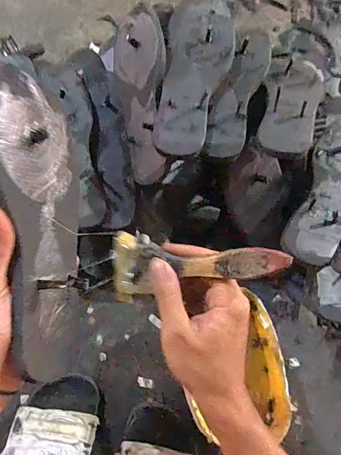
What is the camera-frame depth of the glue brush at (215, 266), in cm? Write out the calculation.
Opposite edges: (112, 264), (291, 264)
Physical size parallel to the image plane ≈ 14.9 cm
Size in the image = 291 - 112 = 179 px
Focal length ≈ 360 px
Depth = focal length × physical size / size in the image = 360 × 14.9 / 179 = 30.0 cm
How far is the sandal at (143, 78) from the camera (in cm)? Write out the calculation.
Opposite edges: (140, 4), (141, 185)
Physical size parallel to the image plane ≈ 25.5 cm
Size in the image = √((141 - 140)² + (185 - 4)²) = 181 px
Depth = focal length × physical size / size in the image = 360 × 25.5 / 181 = 50.7 cm
